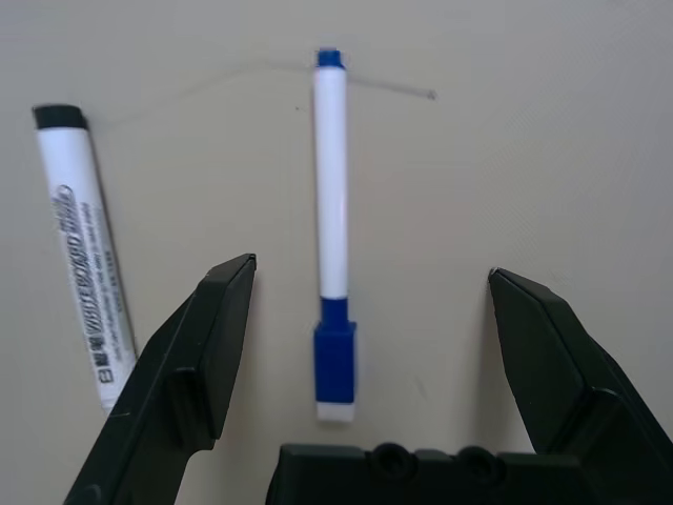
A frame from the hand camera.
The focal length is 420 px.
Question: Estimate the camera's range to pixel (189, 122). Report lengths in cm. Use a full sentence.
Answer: The camera is separated from pixel (189, 122) by 14.0 centimeters.

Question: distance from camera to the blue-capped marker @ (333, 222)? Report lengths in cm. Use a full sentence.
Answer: Relative to the camera, the blue-capped marker @ (333, 222) sits at a depth of 13.6 centimeters.

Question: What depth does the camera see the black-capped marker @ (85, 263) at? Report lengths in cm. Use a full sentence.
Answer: The camera sees the black-capped marker @ (85, 263) at a depth of 13.9 centimeters.

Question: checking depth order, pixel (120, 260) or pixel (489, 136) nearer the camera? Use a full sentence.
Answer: Of pixel (120, 260) and pixel (489, 136), the one in front from the camera's view is pixel (489, 136).

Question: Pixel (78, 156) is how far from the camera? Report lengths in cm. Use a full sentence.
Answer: The depth of pixel (78, 156) is 13.7 centimeters.

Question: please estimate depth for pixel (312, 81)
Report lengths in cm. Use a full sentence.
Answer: The depth of pixel (312, 81) is 13.3 centimeters.

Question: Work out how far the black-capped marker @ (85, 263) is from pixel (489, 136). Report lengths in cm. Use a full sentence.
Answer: From the black-capped marker @ (85, 263) to pixel (489, 136) it is 13.9 centimeters.

